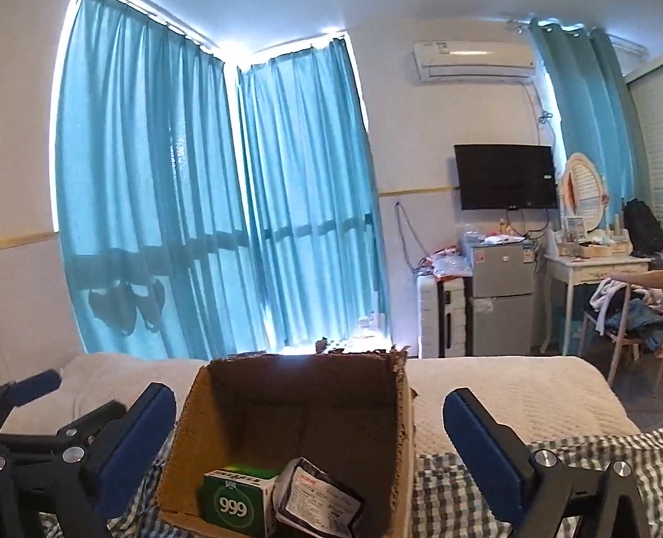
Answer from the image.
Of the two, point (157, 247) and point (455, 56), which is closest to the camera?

point (157, 247)

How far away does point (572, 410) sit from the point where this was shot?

about 35.9 cm

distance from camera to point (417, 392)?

about 52.7 cm

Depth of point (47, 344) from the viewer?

about 69.3 cm

